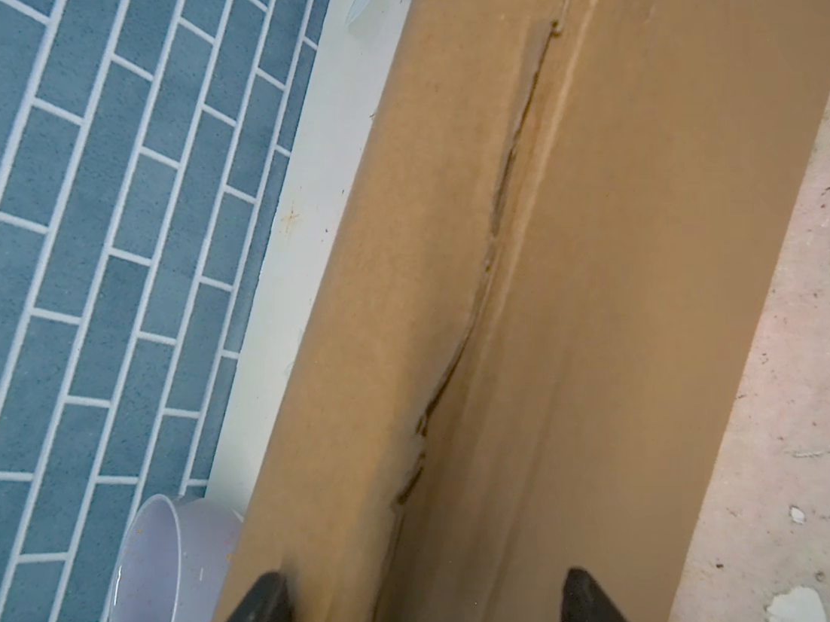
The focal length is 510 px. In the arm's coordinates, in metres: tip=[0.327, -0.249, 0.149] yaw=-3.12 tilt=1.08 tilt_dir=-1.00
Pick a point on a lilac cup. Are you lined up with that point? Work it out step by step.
Lilac cup: pixel (155, 588)
Spot straight below the gripper: (416, 594)
Offset right in the image ≈ -0.367 m
Offset up in the image ≈ -0.029 m
Image right, in the arm's axes = (cos(yaw), sin(yaw)) = (cos(-3.12), sin(-3.12)) = (-1.000, -0.022)
Image up, in the arm's axes = (-sin(yaw), cos(yaw)) = (0.022, -1.000)
Move = offset right × image right + offset up × image up = -0.367 × (-1.000, -0.022) + (-0.029) × (0.022, -1.000) = (0.366, 0.037) m
Goal = tip + move = (0.327, -0.249) + (0.366, 0.037) = (0.693, -0.212) m
Distance to move = √(0.366² + 0.037²) = 0.368 m
Lined up (within 0.02 m)? 0.368 ≥ 0.02, so no
